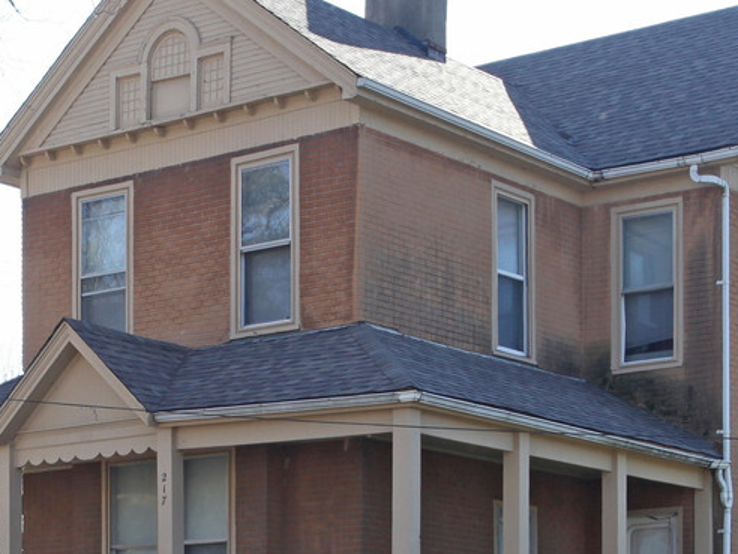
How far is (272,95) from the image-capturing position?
72.4 ft

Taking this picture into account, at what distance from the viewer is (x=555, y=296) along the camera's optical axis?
23957 millimetres

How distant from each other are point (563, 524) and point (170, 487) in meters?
5.65

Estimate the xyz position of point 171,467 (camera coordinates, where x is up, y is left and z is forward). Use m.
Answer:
(-1.96, 2.03, 19.77)

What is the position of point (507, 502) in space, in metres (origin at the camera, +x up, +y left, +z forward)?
(-2.30, -1.42, 19.53)

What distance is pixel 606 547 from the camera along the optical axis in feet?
69.3

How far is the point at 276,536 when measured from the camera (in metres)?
20.9

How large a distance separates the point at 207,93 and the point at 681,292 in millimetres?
6250

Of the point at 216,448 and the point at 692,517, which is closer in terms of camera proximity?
the point at 216,448

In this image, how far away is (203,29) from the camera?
75.9 ft

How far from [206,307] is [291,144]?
2191 mm

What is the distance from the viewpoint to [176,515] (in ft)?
64.7

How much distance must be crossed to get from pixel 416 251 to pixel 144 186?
370 centimetres

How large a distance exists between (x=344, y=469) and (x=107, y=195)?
5393 mm

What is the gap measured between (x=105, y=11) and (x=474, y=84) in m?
4.80

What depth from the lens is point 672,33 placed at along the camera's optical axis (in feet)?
91.3

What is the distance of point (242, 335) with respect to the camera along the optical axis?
22.0 metres

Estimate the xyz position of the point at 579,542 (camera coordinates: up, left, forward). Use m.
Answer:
(-3.26, -2.58, 23.38)

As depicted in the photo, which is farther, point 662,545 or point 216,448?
point 662,545

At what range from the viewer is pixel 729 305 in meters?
23.2
